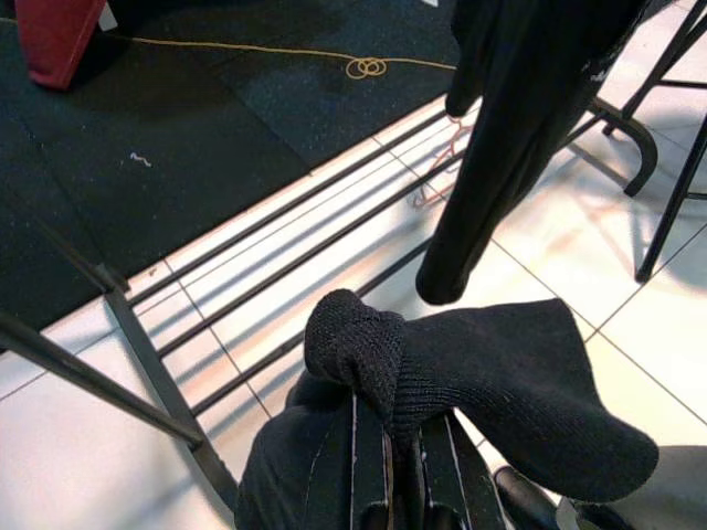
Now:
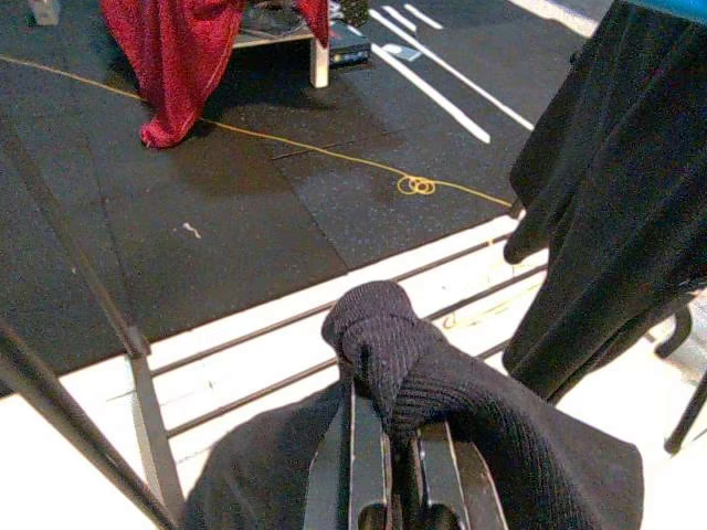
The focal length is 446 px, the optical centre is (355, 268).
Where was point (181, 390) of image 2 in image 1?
[163, 312]
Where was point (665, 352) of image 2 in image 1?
[634, 190]
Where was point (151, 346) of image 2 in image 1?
[129, 281]
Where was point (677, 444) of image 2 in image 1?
[648, 271]
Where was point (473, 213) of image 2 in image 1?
[428, 86]
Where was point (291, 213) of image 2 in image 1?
[239, 122]
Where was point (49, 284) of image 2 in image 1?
[6, 241]
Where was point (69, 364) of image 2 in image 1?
[48, 316]
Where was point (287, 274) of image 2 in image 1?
[248, 184]
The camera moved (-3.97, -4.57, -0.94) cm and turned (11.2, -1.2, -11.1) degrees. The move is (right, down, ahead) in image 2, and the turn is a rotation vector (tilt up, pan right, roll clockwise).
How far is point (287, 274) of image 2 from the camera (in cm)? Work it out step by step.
In image 1: (248, 184)
Lens distortion: small
Without the rotation = (248, 184) rotated by (-11.2, 1.2, 11.1) degrees = (269, 254)
Parallax in y = 254 - 274 = -20 px
Pixels from centre = 254 - 268 = -14 px
Depth = (focal length · move down - pixels from centre · move ahead) / parallax = (446 · (-4.57) - (-14) · (-0.94)) / (-20) = (-2038.22 - 13.16) / (-20) = -2051.38 / (-20) = 102.6 cm
